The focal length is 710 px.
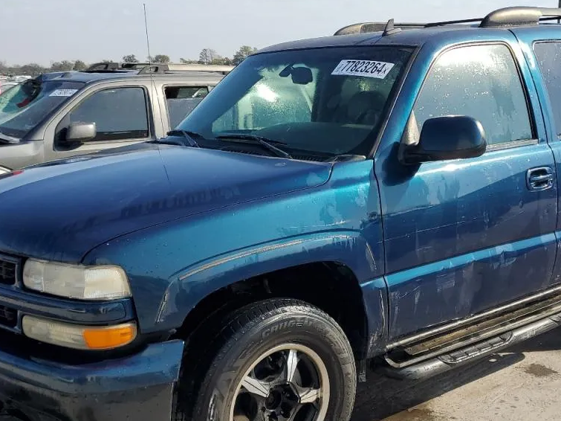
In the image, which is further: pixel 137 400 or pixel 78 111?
pixel 78 111

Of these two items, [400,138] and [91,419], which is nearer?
[91,419]

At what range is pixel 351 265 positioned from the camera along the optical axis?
9.85 ft

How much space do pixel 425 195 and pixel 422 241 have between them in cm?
21

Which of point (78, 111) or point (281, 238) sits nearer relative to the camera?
point (281, 238)

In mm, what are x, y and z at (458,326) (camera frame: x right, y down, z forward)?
(892, 580, 3514)

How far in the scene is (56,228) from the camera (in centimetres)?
264

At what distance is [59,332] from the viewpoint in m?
2.58

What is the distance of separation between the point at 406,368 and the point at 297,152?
1.13m

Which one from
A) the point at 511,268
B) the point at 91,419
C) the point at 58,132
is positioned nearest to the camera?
the point at 91,419

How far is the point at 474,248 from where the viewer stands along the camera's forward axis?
3.43 meters

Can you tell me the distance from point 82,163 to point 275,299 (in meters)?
1.26

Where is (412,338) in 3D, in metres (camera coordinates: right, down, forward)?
(0.63, 0.61, 3.34)

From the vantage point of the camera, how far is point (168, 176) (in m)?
3.05

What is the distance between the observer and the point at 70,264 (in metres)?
2.52

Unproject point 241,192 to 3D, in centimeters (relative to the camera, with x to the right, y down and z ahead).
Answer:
(-15, -7, 283)

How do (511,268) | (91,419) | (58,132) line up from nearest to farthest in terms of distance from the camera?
1. (91,419)
2. (511,268)
3. (58,132)

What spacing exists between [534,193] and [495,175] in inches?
12.7

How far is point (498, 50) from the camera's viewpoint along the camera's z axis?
3.80 metres

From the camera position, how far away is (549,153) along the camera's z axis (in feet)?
12.4

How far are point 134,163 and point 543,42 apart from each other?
2.40 meters

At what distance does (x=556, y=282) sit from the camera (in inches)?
156

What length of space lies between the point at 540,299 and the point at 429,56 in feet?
5.03
